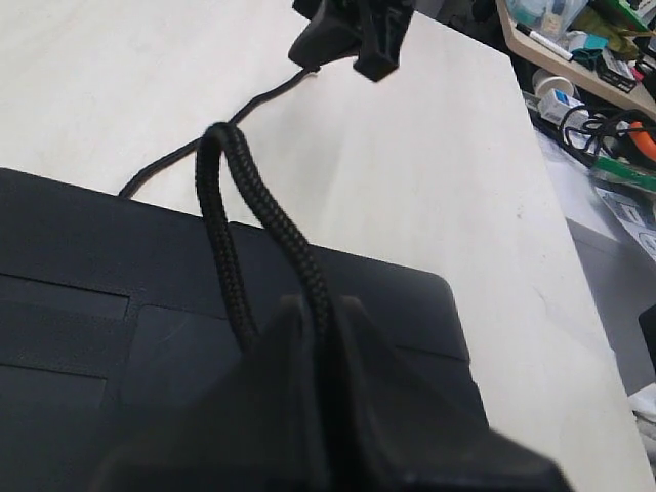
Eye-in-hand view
- camera-to-point column 490, row 252 distance: 47.2 cm
- depth order point column 376, row 183 vs point column 255, row 447 - farther: point column 376, row 183
- depth reading for point column 45, row 104: 37.6 cm
- 3D dist point column 101, row 362 to point column 376, row 183: 31.8 cm
- point column 313, row 235 depth (from camera): 39.4 cm
- point column 101, row 362 camera depth: 20.2 cm
- camera range to point column 155, row 22: 51.1 cm
